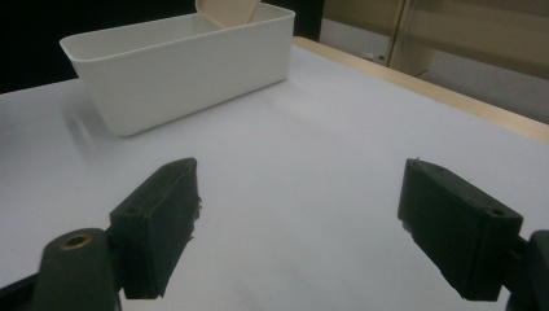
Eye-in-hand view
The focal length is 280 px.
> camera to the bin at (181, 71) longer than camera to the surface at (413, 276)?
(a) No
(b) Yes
b
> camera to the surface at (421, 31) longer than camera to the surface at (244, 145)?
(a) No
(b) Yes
b
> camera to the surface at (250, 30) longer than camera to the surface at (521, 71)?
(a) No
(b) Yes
a
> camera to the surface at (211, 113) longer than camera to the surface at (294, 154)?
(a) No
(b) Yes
b
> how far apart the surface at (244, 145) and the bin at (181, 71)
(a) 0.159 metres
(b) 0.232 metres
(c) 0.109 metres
c
